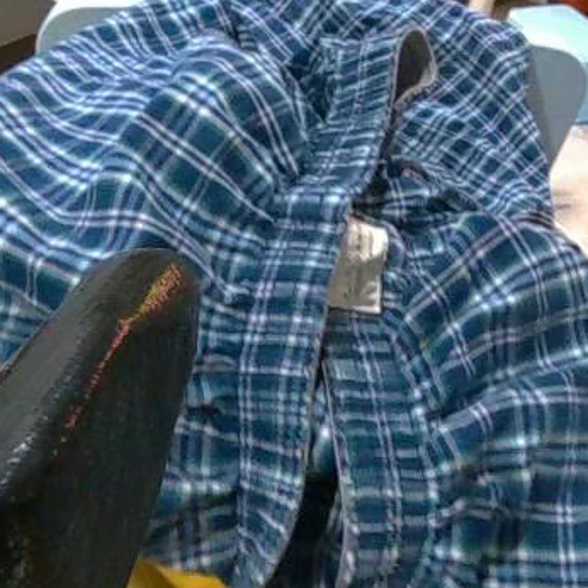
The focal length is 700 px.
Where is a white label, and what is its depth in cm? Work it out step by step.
Location: (357, 277)
Edges: (354, 309), (364, 223)
Size in pixels = √((364 − 354)² + (309 − 223)²) = 87 px
Actual size ≈ 3.4 cm
Depth = focal length × actual size ÷ size in pixels = 700 × 3.4 ÷ 87 = 27.4 cm
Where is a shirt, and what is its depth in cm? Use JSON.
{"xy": [420, 437], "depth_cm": 23.5}
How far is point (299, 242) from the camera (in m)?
0.254
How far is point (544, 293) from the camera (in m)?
0.271
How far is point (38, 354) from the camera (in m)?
0.069
